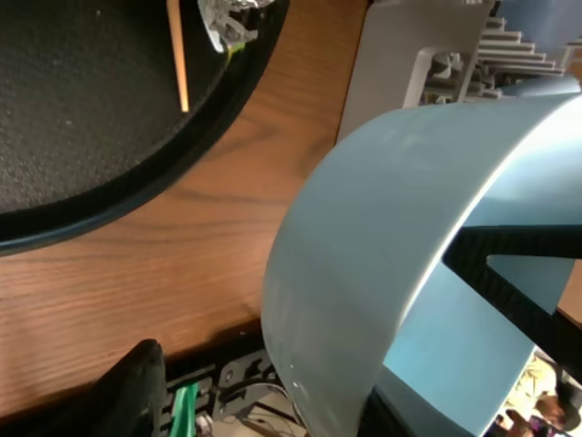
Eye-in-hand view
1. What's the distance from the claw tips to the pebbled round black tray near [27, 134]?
17 cm
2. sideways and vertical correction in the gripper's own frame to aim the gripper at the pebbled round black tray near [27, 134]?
11 cm left, 2 cm up
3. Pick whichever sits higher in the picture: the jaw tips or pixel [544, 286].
pixel [544, 286]
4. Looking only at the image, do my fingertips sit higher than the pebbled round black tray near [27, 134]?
no
